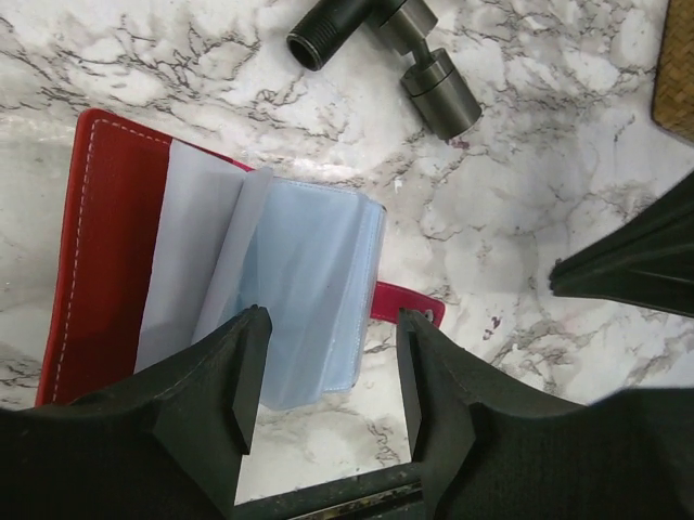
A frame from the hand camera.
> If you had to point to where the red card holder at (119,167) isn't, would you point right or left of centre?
right
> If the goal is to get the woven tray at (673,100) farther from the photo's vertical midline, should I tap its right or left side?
left
